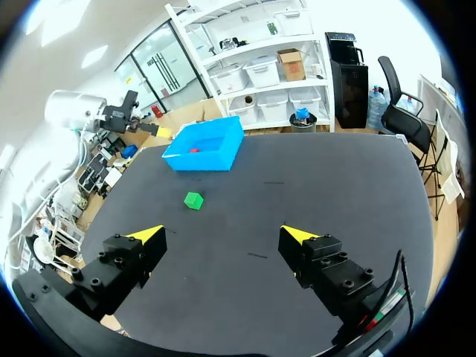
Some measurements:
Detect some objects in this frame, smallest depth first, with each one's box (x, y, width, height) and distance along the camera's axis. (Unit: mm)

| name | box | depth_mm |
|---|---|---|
| green cube | [184, 192, 20, 18] | 355 |
| blue plastic box | [162, 116, 82, 55] | 523 |
| cardboard box | [277, 48, 29, 33] | 937 |
| white storage bin | [243, 56, 37, 32] | 1087 |
| white metal shelf | [219, 78, 109, 22] | 1125 |
| trash can | [289, 109, 28, 23] | 1220 |
| white storage bin | [210, 64, 38, 30] | 1249 |
| white metal shelf | [242, 104, 88, 26] | 1278 |
| white storage bin | [289, 87, 32, 31] | 1279 |
| white storage bin | [257, 90, 32, 32] | 1361 |
| white storage bin | [228, 96, 30, 30] | 1535 |

